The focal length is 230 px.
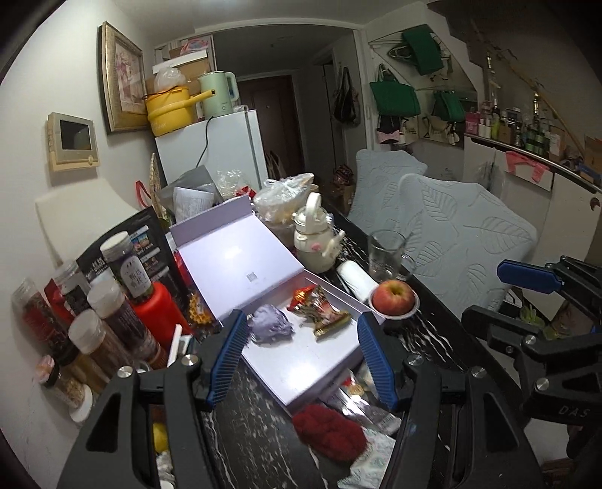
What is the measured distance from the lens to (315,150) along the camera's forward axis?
348.0 cm

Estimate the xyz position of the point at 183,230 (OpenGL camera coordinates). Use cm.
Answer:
(-27.6, 5.8, -49.8)

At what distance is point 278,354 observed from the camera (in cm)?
39.6

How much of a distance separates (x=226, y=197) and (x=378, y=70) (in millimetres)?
1847

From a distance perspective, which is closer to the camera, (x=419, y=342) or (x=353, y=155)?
(x=419, y=342)

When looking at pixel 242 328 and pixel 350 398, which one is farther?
pixel 350 398

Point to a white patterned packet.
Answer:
(371,456)

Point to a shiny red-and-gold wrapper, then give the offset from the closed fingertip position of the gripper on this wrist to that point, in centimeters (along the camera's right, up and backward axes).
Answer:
(320, 307), offset (3.8, -6.3, -28.8)

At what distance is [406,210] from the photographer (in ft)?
2.052

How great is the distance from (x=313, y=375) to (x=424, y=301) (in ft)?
0.949

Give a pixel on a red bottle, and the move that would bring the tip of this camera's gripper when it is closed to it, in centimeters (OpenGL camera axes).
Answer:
[162, 312], offset (-24.1, -6.7, -21.5)

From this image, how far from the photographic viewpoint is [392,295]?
14.87 inches

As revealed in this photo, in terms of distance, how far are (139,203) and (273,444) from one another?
3.056 feet

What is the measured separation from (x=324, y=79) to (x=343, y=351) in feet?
10.920

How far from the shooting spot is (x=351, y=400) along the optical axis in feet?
0.903

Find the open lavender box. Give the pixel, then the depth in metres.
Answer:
(301, 357), 0.386 metres

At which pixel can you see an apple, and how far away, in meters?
[394, 296], 0.374 meters

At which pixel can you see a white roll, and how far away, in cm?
[358,280], 49.9 cm

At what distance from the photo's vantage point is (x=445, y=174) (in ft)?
6.214

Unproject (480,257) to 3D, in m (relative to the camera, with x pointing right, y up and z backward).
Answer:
(0.437, -0.007, -0.435)

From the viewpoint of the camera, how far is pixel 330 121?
280.8 cm

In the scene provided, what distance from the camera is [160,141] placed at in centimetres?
84.3

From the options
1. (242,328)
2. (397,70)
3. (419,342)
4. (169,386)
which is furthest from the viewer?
(397,70)
